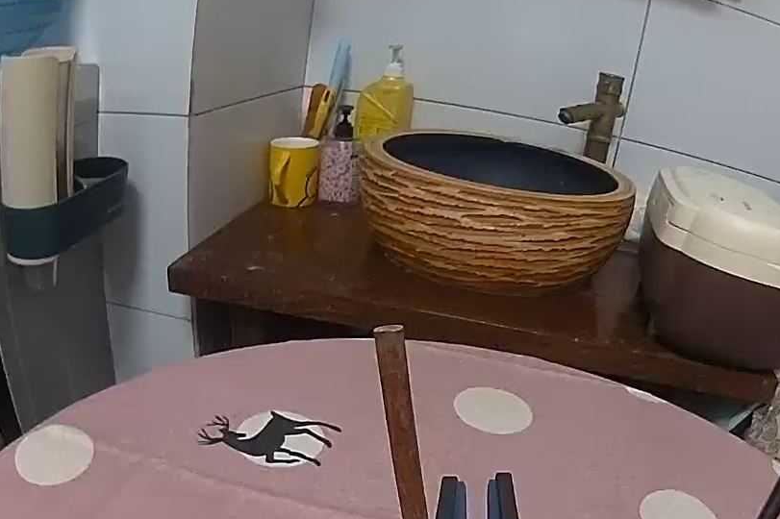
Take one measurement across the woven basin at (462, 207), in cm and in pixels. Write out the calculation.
Physical size ≈ 33.6 cm
Opposite edges: (361, 186), (620, 241)
Size in the image = √((620 − 361)² + (241 − 186)²) = 265 px
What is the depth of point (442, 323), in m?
0.676
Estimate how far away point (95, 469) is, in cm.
36.8
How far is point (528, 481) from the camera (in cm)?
45.5
